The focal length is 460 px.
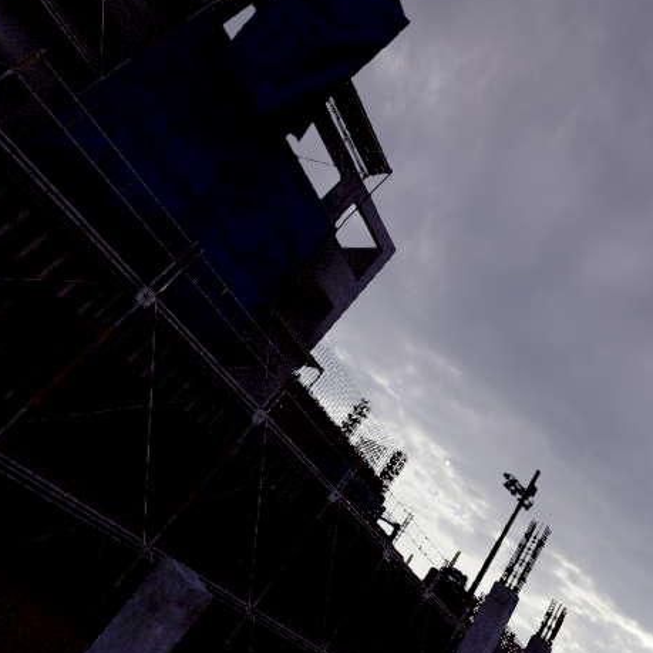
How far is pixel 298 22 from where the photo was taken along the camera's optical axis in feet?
52.0

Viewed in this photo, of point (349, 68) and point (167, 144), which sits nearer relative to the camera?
point (167, 144)

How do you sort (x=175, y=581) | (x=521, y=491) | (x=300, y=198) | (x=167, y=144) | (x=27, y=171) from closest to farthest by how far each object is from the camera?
(x=175, y=581)
(x=27, y=171)
(x=167, y=144)
(x=300, y=198)
(x=521, y=491)

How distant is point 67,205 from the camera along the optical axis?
812 centimetres

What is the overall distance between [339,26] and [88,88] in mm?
8991

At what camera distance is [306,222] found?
17.4m

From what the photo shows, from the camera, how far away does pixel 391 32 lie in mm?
18550

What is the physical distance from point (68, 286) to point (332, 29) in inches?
509

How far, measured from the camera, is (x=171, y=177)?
1399cm

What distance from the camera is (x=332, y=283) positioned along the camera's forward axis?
20.8 metres

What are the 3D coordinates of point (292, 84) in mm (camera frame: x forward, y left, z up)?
(15698, 1129, 7872)

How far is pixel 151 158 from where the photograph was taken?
13.6 meters

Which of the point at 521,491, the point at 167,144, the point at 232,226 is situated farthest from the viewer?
the point at 521,491

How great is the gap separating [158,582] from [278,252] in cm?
1252

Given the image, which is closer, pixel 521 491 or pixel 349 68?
pixel 349 68

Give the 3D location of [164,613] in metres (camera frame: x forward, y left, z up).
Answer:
(5.47, 2.06, -3.65)

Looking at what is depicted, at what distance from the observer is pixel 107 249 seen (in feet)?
29.2

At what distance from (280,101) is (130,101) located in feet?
15.7

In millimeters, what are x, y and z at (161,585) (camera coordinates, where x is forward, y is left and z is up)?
(5698, 2170, -3403)

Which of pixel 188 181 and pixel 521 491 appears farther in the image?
pixel 521 491

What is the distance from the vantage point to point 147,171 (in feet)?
44.3

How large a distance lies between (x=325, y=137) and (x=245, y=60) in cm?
558

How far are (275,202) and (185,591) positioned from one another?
13265mm
